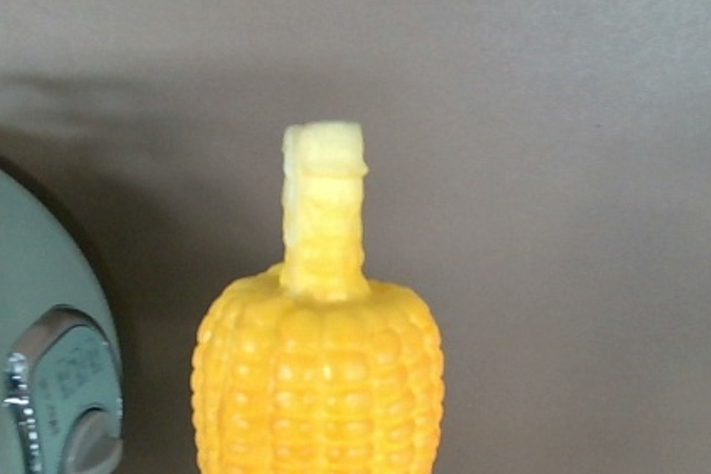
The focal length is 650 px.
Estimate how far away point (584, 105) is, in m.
0.310
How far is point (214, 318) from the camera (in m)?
0.121
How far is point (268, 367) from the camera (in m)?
0.110
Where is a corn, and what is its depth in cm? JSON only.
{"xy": [320, 424], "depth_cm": 10.9}
